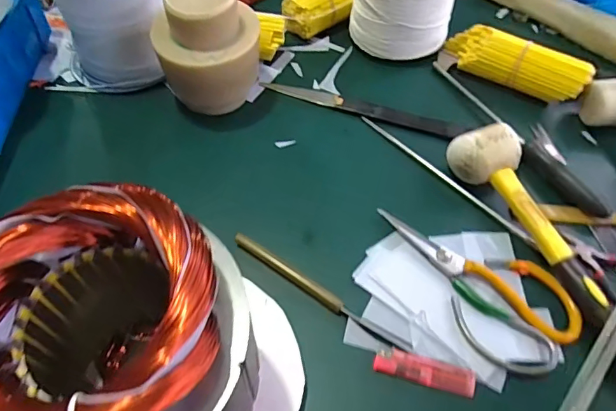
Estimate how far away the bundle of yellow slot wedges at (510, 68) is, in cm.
53.0
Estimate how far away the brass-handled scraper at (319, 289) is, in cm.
41.1
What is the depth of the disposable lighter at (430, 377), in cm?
37.5
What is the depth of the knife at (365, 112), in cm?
53.3
